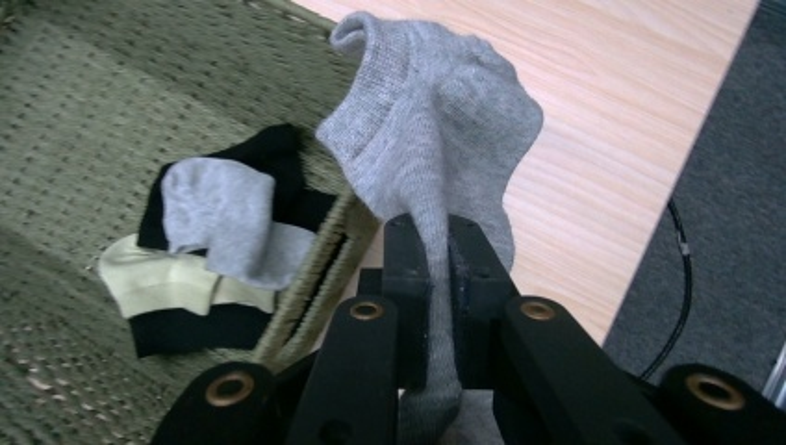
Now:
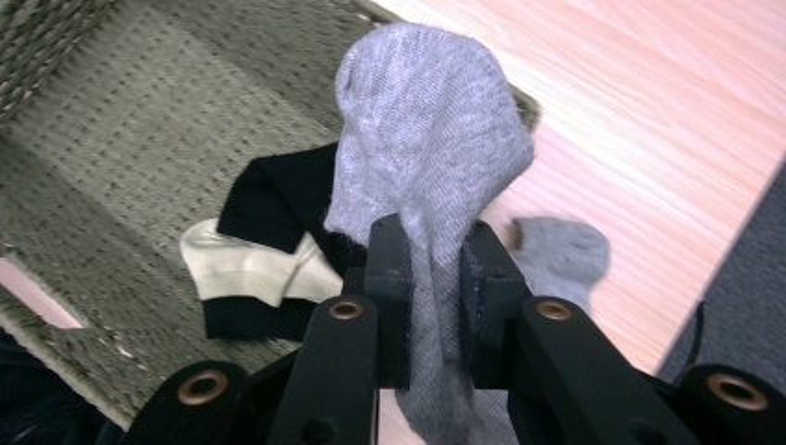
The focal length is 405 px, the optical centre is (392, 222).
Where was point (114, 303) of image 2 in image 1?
[37, 334]
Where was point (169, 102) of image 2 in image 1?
[80, 119]
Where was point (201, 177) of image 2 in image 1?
[121, 192]
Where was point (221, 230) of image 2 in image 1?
[142, 244]
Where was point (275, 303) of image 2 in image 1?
[203, 311]
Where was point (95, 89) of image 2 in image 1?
[1, 116]
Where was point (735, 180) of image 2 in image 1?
[670, 123]
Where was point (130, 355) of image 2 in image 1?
[46, 386]
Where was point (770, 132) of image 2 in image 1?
[699, 68]
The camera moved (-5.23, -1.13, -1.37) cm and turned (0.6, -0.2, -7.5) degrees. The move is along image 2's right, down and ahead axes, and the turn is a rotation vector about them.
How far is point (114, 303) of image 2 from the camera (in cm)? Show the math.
Match in image 1: (37, 334)
Lens distortion: small
With the camera's turn undone = (37, 334) rotated by (-0.6, 0.2, 7.5) degrees = (27, 291)
Parallax in x = 27 − 114 = -87 px
Pixels from centre = 27 − 392 = -365 px
Depth = (focal length × move right − pixels from centre × move ahead) ÷ parallax = (405 × (-5.23) − (-365) × (-1.37)) ÷ (-87) = (-2118.15 − 500.05) ÷ (-87) = -2618.2 ÷ (-87) = 30.1 cm
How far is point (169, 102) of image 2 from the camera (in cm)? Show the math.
Match in image 1: (80, 119)
Lens distortion: small
With the camera's turn undone = (80, 119) rotated by (-0.6, 0.2, 7.5) degrees = (99, 84)
Parallax in x = 99 − 169 = -70 px
Pixels from centre = 99 − 392 = -293 px
Depth = (focal length × move right − pixels from centre × move ahead) ÷ parallax = (405 × (-5.23) − (-293) × (-1.37)) ÷ (-70) = (-2118.15 − 401.41) ÷ (-70) = -2519.56 ÷ (-70) = 36.0 cm
